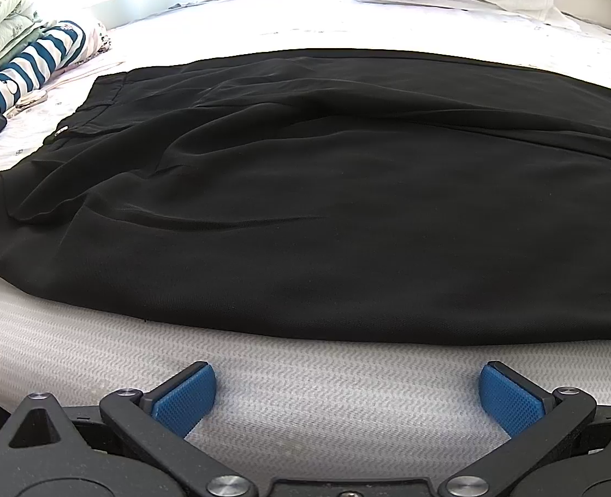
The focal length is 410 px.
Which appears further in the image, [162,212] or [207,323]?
[162,212]

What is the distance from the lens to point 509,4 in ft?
3.335

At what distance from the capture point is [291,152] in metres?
0.271

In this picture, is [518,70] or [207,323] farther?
[518,70]

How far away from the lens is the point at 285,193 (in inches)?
9.22

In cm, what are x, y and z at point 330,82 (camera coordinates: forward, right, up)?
(31.5, 1.8, 13.5)

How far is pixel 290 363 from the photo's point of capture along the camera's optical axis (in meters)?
0.150

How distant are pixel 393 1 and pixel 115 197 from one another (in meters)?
1.177

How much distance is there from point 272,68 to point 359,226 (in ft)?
0.908

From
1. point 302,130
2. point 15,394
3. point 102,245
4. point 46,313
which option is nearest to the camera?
point 15,394

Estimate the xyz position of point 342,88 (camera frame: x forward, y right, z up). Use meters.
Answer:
(0.305, 0.027, 0.126)

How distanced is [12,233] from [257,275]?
19.0cm

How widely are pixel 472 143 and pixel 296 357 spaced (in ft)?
0.698

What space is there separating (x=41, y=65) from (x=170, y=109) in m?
0.616

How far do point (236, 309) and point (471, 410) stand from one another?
0.327 ft

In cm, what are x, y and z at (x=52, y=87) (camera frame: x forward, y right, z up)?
(64.5, -50.7, 31.7)

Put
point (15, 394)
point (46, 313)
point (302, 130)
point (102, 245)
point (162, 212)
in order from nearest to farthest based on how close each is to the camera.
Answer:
point (15, 394) < point (46, 313) < point (102, 245) < point (162, 212) < point (302, 130)

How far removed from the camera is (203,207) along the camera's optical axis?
0.762 feet

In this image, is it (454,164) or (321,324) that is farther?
(454,164)

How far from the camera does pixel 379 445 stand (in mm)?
122

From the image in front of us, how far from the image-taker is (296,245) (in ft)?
0.649

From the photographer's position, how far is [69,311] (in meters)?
0.180

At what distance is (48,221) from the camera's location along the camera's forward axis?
0.233 metres
